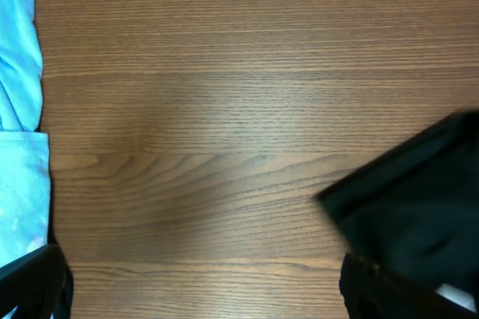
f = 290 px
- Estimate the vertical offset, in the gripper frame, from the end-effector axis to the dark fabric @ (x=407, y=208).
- 4.7 inches down
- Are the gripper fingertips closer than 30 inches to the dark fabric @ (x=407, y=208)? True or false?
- true
